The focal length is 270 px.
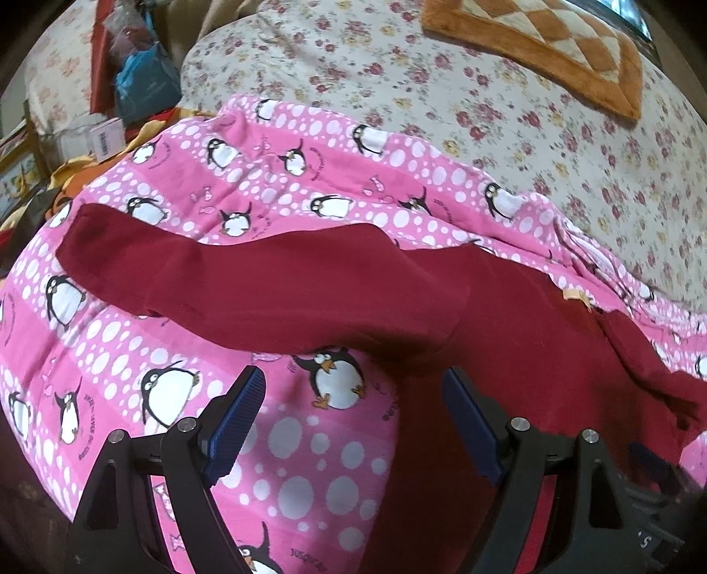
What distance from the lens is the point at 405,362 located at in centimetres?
16.4

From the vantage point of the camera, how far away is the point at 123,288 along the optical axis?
0.191 m

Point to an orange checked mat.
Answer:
(552,48)

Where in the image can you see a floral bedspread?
(485,88)

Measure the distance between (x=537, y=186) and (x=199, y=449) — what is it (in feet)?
1.396

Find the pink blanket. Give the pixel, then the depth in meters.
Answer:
[309,185], 0.357 meters

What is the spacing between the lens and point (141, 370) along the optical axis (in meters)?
0.150

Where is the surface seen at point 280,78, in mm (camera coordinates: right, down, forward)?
(-130, -389, 358)

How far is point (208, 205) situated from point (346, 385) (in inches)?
10.77

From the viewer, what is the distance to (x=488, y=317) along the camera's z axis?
0.205 meters

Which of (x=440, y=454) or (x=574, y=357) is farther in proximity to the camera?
(x=574, y=357)

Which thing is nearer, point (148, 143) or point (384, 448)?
point (384, 448)

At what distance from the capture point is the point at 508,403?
15.1 cm

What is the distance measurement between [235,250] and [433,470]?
24.6 centimetres

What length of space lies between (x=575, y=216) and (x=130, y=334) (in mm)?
535

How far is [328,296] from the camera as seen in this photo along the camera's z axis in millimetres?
192

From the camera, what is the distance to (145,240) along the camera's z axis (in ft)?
0.727

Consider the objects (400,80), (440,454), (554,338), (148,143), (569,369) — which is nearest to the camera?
(440,454)

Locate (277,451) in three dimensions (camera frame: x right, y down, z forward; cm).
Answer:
(-4.2, 8.6, 12.9)

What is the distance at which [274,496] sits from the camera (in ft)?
0.366
